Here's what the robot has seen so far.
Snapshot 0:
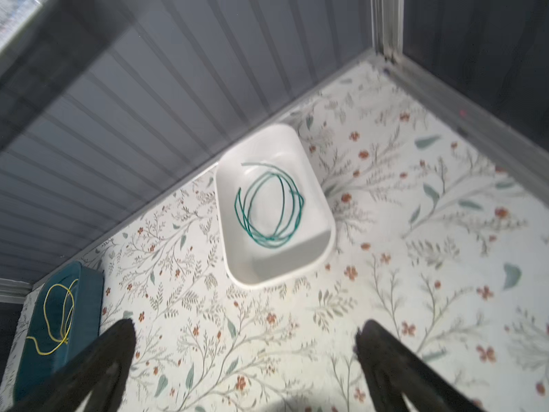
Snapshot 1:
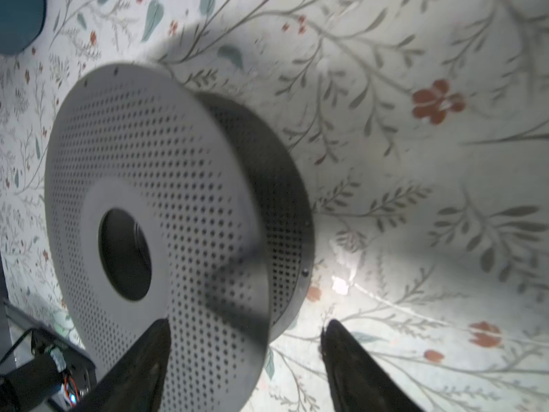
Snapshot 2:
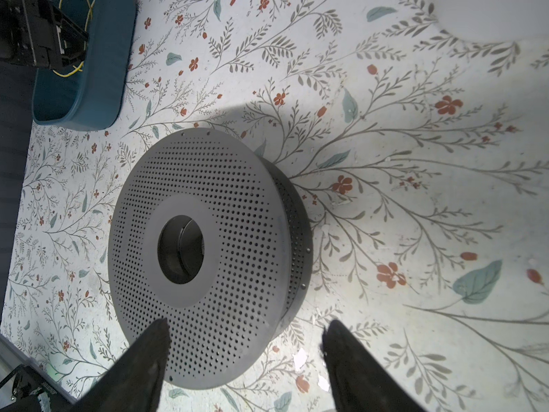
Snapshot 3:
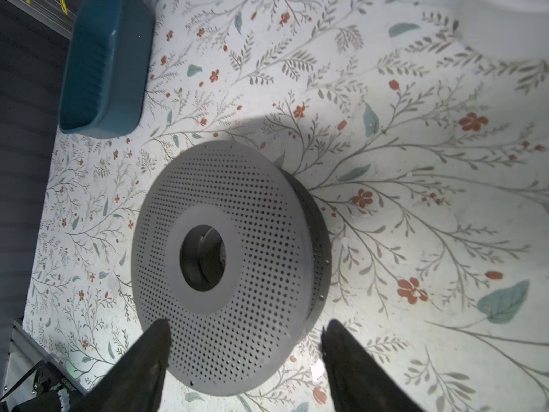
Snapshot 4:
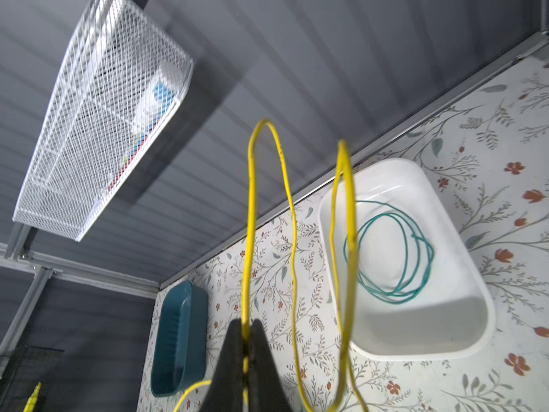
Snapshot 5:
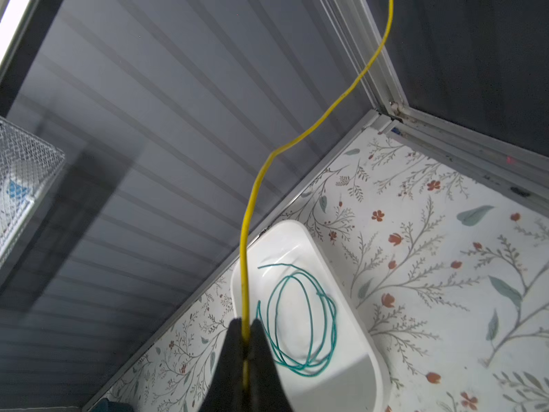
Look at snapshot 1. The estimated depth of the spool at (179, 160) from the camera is 97 mm.
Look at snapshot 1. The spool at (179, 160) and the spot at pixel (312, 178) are 79 mm apart.
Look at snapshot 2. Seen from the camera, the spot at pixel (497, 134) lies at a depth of 176 mm.
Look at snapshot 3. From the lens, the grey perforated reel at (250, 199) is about 184 mm away.
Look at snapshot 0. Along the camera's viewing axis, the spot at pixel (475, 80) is 371 mm out.
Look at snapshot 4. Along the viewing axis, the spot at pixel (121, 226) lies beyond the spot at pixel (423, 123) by 168 mm.
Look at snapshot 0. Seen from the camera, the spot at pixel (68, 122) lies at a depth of 380 mm.
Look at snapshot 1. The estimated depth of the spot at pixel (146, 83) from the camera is 99 mm.
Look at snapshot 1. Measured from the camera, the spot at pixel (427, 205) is 123 mm away.
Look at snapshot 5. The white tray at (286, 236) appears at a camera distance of 385 mm.
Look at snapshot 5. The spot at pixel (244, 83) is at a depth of 352 mm.
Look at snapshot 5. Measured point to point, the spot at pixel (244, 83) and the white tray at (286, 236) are 236 mm apart.
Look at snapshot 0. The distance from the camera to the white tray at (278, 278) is 291 mm.
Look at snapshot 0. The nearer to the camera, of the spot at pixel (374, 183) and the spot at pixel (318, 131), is the spot at pixel (374, 183).
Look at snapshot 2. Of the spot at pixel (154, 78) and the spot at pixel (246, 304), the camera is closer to the spot at pixel (246, 304).
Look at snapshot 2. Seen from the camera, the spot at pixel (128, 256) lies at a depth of 211 mm.
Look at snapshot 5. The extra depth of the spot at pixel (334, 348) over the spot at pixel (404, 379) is 48 mm.
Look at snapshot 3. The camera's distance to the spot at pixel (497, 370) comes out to 171 mm.
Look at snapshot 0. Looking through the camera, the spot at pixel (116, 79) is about 363 mm away.
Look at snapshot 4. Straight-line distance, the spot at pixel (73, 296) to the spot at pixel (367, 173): 934 mm.
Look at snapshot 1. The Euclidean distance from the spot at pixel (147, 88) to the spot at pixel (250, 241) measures 82 mm.
